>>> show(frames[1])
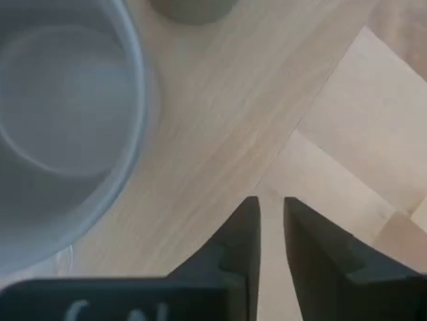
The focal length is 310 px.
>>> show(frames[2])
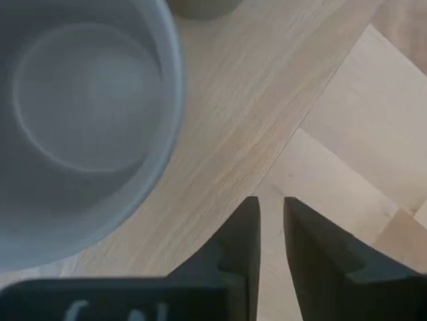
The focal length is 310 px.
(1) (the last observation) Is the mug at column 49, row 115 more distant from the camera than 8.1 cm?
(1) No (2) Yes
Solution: (2) Yes
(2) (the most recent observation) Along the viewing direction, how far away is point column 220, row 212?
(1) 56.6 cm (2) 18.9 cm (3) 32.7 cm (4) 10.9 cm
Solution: (2) 18.9 cm
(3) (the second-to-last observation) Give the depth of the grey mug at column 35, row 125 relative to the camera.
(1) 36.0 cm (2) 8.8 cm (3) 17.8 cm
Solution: (3) 17.8 cm
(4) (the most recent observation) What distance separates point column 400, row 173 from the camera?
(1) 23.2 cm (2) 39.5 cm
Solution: (1) 23.2 cm
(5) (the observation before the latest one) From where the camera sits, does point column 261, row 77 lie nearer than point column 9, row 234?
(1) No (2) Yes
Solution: (1) No
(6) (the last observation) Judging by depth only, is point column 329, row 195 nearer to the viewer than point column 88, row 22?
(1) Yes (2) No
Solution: (2) No
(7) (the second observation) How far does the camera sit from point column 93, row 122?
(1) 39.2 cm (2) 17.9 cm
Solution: (2) 17.9 cm
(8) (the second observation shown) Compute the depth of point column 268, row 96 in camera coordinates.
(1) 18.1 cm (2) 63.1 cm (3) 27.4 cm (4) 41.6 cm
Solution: (1) 18.1 cm
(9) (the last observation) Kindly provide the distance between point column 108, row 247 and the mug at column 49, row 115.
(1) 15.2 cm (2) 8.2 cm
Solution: (2) 8.2 cm
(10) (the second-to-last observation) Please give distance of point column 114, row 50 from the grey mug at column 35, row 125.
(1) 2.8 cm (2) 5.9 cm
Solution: (2) 5.9 cm
